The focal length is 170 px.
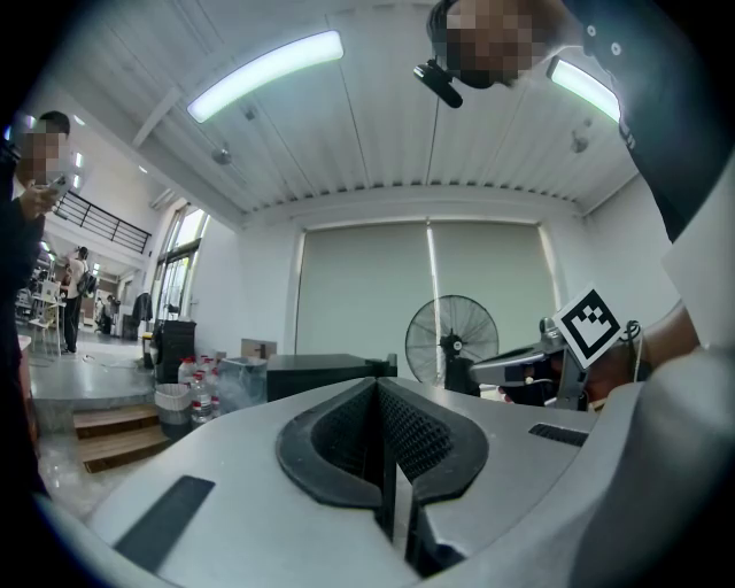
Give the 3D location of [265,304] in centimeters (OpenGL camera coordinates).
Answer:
(-132.5, -15.4, -199.7)

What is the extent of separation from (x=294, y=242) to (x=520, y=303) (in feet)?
9.92

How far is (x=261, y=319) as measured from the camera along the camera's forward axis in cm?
196.5

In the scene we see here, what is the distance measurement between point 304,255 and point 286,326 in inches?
39.58

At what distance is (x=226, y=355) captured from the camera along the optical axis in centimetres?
194.0

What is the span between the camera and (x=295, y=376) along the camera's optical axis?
0.44 m

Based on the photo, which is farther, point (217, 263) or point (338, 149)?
point (217, 263)

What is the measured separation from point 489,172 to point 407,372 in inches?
101.82

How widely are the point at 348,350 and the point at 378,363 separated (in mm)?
1489

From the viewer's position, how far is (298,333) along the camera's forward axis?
2.10 m

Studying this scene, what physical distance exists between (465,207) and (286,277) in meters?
2.44

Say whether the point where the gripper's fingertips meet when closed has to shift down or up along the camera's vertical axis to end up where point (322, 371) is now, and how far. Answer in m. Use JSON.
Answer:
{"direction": "down", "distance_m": 0.182}

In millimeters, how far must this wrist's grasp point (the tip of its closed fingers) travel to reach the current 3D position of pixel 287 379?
434

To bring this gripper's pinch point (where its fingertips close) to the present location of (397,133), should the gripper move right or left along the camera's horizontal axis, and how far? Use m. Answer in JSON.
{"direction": "right", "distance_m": 0.251}

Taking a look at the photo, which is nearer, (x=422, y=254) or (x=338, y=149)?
(x=338, y=149)

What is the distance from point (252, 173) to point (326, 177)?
921 millimetres

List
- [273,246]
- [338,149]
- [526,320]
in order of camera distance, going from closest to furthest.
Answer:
[338,149] < [526,320] < [273,246]

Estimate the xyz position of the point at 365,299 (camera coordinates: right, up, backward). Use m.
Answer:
(-0.056, -0.076, -2.057)

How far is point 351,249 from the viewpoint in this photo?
7.255 feet

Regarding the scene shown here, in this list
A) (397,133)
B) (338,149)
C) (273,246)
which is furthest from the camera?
(273,246)

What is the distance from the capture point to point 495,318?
178.4 centimetres

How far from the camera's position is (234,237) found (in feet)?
7.70

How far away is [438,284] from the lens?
196.5 cm

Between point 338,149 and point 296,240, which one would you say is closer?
point 338,149

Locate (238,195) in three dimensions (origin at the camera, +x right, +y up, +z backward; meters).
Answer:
(-1.857, 1.366, -1.895)

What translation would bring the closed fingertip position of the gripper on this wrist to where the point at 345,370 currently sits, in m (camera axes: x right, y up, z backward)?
(-0.088, -0.192, -0.407)

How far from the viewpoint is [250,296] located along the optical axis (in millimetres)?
2060
